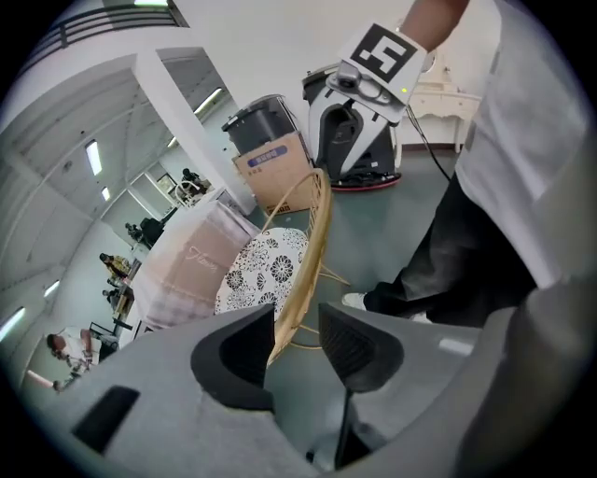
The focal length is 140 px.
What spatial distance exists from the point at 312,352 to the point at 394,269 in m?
0.641

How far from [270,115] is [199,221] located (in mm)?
1071

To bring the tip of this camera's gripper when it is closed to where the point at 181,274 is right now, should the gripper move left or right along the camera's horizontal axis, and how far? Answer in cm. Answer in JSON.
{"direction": "left", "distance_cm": 47.2}

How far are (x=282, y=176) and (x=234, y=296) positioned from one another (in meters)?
1.025

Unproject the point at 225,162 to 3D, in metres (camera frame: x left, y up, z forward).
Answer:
(0.837, 0.833, 1.390)

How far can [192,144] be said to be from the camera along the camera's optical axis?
106.4cm

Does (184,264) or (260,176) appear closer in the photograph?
(184,264)

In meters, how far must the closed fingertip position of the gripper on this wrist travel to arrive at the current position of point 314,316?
0.749

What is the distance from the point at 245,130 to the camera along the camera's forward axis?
41.09 inches

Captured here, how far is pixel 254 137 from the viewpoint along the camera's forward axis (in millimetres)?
1092

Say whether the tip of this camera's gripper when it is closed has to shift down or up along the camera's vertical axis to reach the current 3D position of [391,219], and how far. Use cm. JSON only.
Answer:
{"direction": "up", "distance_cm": 17.2}

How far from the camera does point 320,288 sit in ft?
2.732

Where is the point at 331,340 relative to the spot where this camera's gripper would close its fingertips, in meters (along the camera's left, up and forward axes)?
(-0.013, -0.015, -0.031)

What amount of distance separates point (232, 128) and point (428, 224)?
1786 millimetres

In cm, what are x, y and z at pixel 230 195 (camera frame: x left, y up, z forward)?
(81.9, 48.8, 156.6)

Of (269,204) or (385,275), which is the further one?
(269,204)

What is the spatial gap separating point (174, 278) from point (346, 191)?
55.51 inches

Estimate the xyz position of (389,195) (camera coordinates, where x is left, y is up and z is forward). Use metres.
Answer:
(-0.769, 0.345, 1.054)

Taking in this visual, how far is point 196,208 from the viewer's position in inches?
28.37

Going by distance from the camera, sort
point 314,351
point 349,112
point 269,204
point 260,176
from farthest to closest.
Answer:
point 269,204 > point 260,176 > point 314,351 > point 349,112

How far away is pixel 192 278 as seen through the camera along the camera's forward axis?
49.3cm

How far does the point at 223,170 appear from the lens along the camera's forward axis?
1385 mm

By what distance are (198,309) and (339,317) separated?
2.261 ft

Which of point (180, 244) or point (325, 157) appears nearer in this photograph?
point (325, 157)

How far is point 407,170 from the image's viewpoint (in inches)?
45.69

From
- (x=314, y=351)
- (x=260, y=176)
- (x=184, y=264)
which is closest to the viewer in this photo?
(x=184, y=264)

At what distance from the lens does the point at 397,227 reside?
86.0cm
